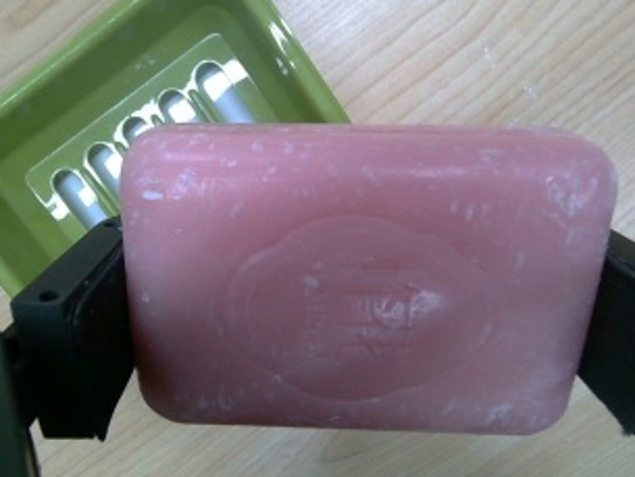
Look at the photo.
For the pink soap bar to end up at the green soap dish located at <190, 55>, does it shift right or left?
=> left
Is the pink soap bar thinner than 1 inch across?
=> No.
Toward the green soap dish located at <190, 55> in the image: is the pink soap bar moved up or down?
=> up
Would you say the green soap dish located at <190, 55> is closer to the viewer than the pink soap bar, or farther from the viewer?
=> farther
